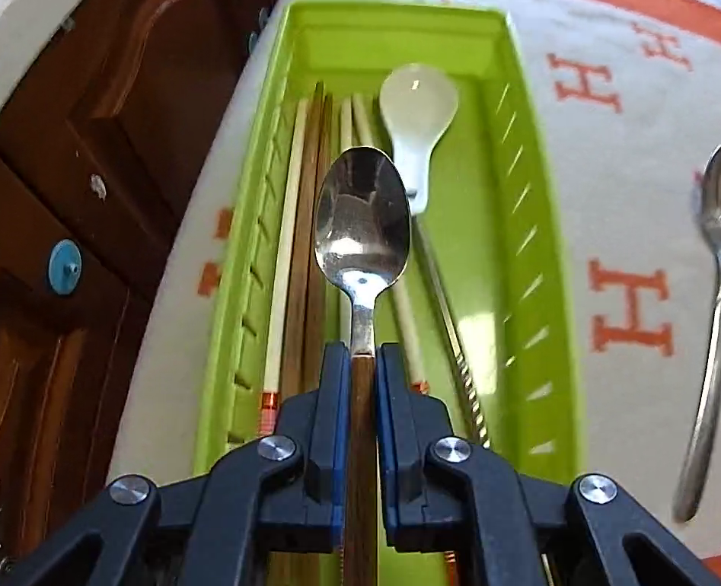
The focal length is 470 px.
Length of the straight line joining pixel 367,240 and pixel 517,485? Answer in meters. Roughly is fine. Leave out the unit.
0.09

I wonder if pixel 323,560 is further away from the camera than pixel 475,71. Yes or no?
no

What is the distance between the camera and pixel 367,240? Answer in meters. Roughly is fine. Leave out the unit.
0.14

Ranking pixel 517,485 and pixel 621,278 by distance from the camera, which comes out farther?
pixel 621,278

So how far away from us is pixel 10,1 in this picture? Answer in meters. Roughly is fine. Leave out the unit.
0.15

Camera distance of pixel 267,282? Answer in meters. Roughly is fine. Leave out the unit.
0.18

